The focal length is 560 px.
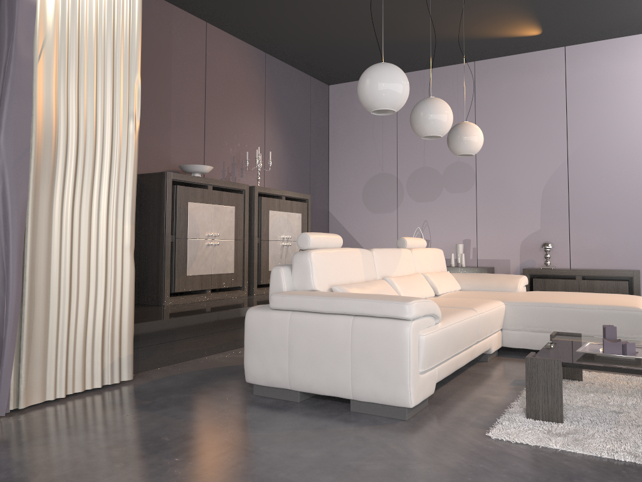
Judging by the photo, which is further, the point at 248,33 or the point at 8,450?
the point at 248,33

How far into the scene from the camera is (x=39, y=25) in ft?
8.90

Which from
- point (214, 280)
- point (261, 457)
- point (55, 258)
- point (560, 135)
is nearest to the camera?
point (261, 457)

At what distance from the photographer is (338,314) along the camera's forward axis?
8.75 feet

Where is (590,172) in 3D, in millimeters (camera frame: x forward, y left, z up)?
(5959, -2890, 436)

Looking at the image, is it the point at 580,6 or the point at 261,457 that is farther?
the point at 580,6

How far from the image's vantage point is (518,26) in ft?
18.4

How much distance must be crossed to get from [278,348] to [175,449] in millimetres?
788

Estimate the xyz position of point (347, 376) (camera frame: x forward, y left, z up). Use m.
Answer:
(2.59, -0.12, -0.76)

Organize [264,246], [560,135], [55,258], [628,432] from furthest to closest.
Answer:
1. [560,135]
2. [264,246]
3. [55,258]
4. [628,432]

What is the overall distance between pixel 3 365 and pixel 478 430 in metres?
2.02

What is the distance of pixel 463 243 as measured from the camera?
21.7 feet

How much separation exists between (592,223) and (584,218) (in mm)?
90

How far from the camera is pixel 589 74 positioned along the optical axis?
6015 mm

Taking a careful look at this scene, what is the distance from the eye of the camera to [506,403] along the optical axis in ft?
9.00

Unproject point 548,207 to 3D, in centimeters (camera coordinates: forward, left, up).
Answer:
(615, -252, 7)

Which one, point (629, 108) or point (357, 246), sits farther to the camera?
point (357, 246)

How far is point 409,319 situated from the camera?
2.46 meters

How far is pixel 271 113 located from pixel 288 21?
4.02 ft

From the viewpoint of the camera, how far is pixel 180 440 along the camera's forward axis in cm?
220

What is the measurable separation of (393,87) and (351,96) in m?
4.43

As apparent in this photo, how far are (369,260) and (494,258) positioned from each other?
3.24 meters

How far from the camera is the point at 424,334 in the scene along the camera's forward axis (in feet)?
8.35
